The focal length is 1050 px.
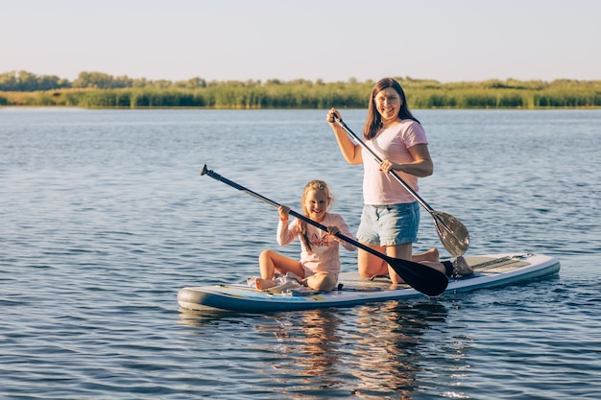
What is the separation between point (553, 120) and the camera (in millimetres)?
53500

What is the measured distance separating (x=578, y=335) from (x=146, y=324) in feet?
11.1

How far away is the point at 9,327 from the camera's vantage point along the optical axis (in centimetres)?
827

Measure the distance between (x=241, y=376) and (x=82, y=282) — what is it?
12.5 ft

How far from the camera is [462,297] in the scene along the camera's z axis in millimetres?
9336

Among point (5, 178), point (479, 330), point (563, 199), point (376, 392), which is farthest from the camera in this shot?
point (5, 178)

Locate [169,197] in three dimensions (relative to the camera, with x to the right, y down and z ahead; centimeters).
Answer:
(-233, -5, 1862)

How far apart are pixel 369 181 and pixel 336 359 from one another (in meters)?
1.95

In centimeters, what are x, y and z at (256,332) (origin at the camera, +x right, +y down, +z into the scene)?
(-34, 102, 811)

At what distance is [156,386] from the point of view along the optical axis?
22.0 ft

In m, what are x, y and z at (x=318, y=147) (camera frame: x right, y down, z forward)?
(0.58, -1.72, 34.12)

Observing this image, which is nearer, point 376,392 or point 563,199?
point 376,392

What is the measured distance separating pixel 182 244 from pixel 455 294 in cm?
449

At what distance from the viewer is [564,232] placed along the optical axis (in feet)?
45.5

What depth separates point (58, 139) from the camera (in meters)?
38.7

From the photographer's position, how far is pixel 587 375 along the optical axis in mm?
6922

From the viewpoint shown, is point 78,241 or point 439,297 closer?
point 439,297

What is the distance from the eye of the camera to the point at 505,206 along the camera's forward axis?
55.0ft

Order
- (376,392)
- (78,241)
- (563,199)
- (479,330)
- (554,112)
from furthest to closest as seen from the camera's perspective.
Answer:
(554,112) → (563,199) → (78,241) → (479,330) → (376,392)

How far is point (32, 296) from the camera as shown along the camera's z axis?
9.52 m

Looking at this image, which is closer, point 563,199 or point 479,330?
point 479,330

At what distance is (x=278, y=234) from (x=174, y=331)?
125 cm

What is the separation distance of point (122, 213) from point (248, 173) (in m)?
7.99
